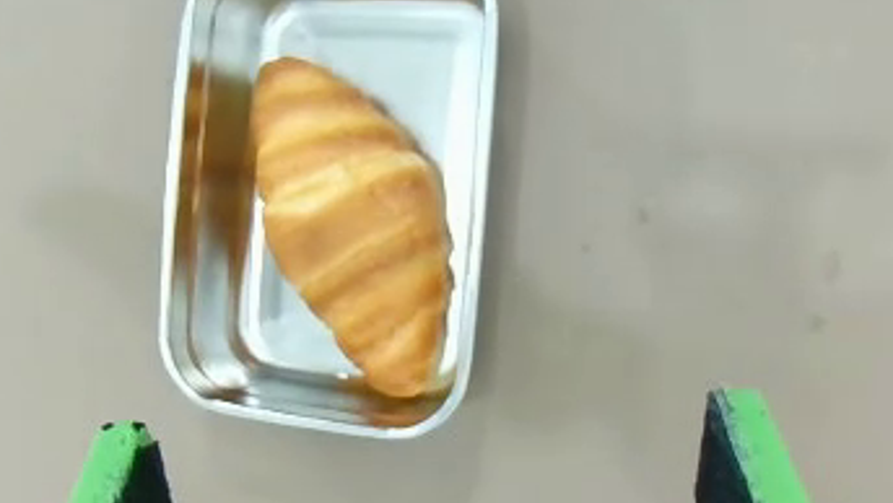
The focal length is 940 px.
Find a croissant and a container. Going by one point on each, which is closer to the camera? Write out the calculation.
Croissant: at (349, 190), depth: about 34.8 cm
Container: at (395, 16), depth: about 39.1 cm
Compare the depths: 34.8 < 39.1
Answer: croissant
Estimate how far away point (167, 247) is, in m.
0.358
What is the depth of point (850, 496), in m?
0.339
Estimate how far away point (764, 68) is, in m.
0.350
